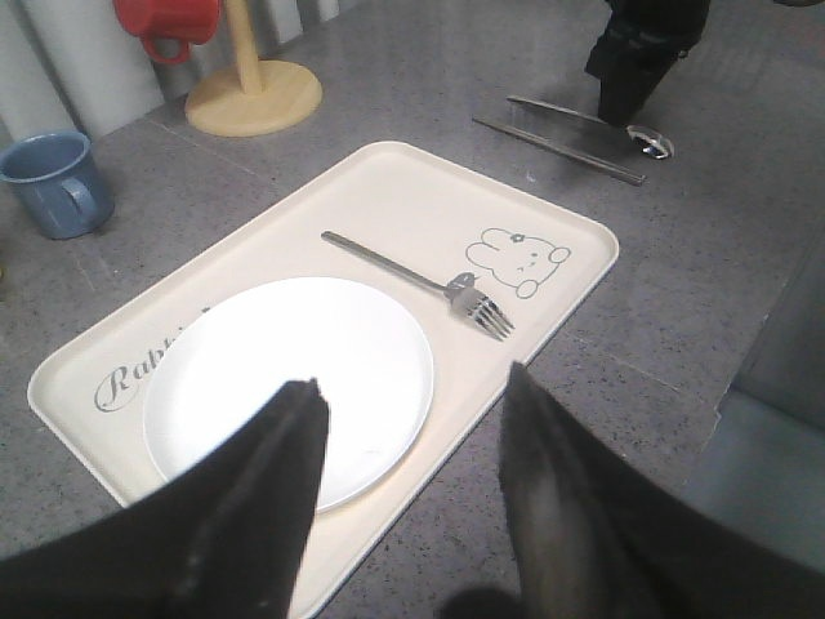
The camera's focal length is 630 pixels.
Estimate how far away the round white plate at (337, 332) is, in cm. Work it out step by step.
Actual size ≈ 18.0 cm
Edge pixels: (161, 360), (426, 414)
Size in the image = sqrt((426 - 161)^2 + (414 - 360)^2) = 270 px
Depth = focal length * actual size / size in the image = 630 * 18.0 / 270 = 42.0 cm
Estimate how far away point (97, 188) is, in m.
0.54
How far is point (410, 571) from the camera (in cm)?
33.8
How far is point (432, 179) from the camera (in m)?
0.58
